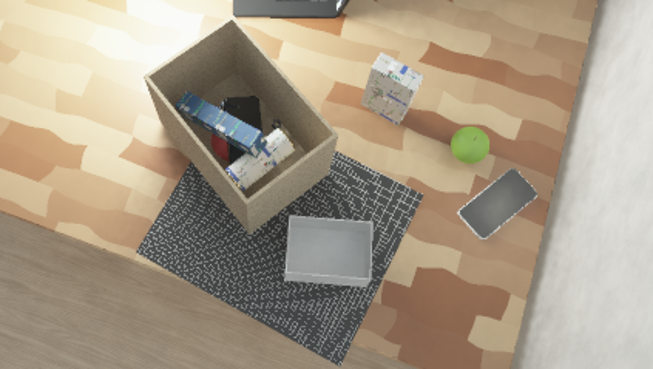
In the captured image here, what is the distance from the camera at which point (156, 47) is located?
1.490 meters

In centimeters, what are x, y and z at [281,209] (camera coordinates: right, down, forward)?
(-8.9, 4.8, 140.1)

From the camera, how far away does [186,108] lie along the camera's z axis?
4.335 feet

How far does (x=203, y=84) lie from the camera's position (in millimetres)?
1416

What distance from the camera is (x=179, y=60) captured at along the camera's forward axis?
1266mm

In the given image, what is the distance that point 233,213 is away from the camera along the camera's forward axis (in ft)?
4.550

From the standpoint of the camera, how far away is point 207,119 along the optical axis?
130.2 cm

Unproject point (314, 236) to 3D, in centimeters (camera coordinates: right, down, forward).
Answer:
(-2.6, 10.1, 139.3)

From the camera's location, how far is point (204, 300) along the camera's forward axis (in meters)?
2.143

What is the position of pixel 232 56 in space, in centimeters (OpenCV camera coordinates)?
(-18.9, -25.7, 140.7)

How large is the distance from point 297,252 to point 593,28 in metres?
0.852

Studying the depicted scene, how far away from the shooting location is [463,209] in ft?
4.692

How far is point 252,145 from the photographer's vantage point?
126.6 centimetres
